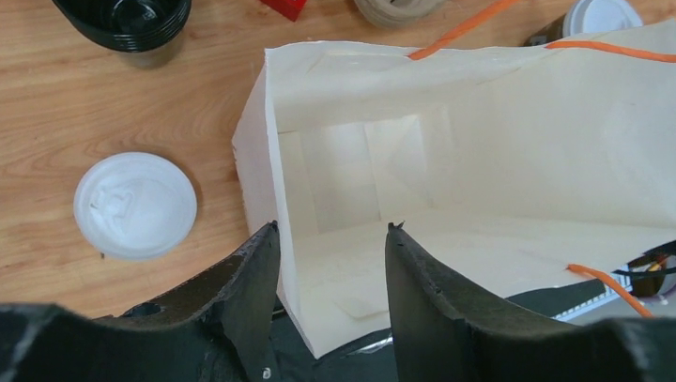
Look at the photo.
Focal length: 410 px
Prompt: Need depth of the point at (15,67) from the camera.
Options: 14.7cm | 34.5cm | 22.5cm
Response: 34.5cm

Prompt: Compute the depth of the point at (591,90) in camera coordinates.
Options: 23.8cm | 45.1cm
Response: 23.8cm

Prompt: the point at (66,147) or the point at (436,287) nearer to camera
Options: the point at (66,147) | the point at (436,287)
Response: the point at (436,287)

Prompt: Find the depth of the point at (620,237).
Options: 70.3cm | 47.5cm | 32.1cm | 21.7cm
Response: 21.7cm

